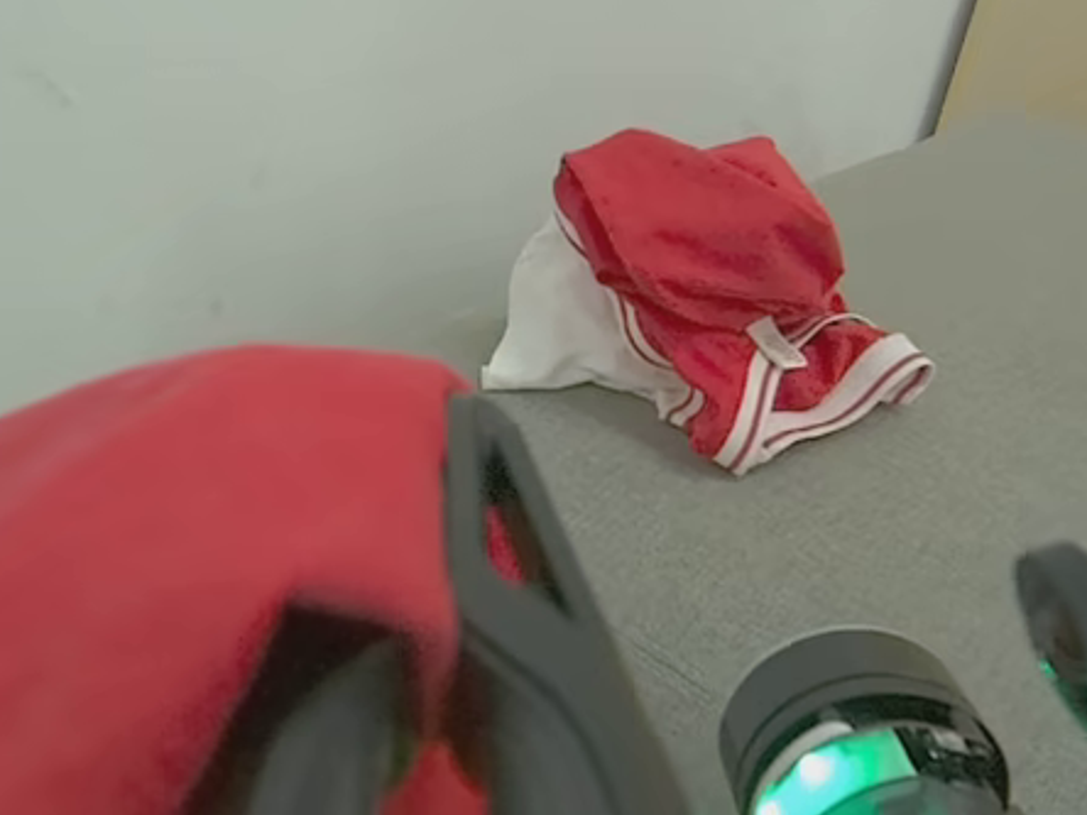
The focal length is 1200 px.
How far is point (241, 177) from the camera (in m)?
0.84
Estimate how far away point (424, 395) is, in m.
0.11
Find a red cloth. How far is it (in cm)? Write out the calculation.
Location: (698, 221)
Edges: (657, 135), (823, 432)
Size in pixels = √((823 − 657)² + (432 − 135)²) = 340 px
Actual size ≈ 16.4 cm
Distance = focal length × actual size ÷ size in pixels = 1200 × 16.4 ÷ 340 = 57.9 cm
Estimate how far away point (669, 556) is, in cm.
51.8
